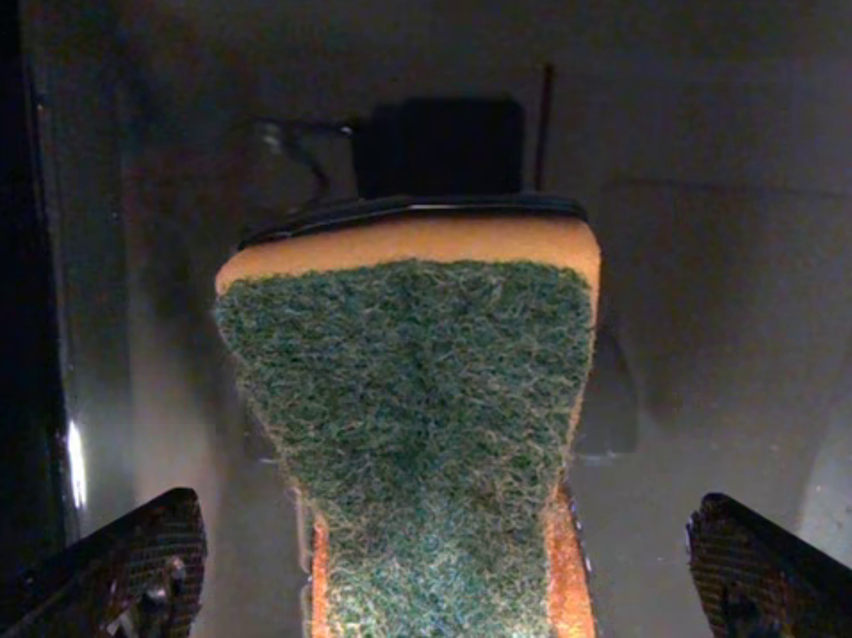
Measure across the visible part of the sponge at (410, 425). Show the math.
Actual size ~ 4.1 cm
Endpoints: (265, 425), (573, 427)
Size in the image = sqrt((573 - 265)**2 + (427 - 425)**2) = 308 px
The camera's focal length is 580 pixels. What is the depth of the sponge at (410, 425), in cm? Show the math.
Distance = focal length * actual size / size in the image = 580 * 4.1 / 308 = 7.7 cm
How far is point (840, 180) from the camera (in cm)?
9.9
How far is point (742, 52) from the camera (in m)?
0.093
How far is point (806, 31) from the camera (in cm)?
9.3
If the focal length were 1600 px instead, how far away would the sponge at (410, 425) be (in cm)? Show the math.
Distance = focal length * actual size / size in the image = 1600 * 4.1 / 308 = 21.3 cm
